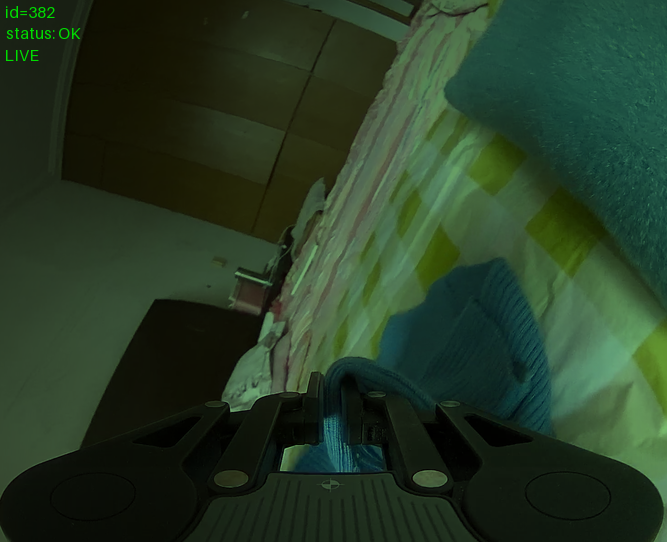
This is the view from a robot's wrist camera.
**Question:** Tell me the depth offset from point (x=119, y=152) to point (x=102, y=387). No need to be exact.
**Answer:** about -37 inches

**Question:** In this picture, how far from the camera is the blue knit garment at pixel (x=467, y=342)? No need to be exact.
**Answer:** about 7 inches

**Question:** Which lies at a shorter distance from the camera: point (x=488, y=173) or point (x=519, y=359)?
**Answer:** point (x=519, y=359)

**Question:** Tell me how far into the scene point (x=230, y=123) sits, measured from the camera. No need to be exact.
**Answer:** about 80 inches

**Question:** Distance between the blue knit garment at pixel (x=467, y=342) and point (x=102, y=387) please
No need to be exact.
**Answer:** about 59 inches

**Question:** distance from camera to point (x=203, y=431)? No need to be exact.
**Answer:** about 3 inches

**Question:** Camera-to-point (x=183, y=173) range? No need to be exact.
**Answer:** about 87 inches

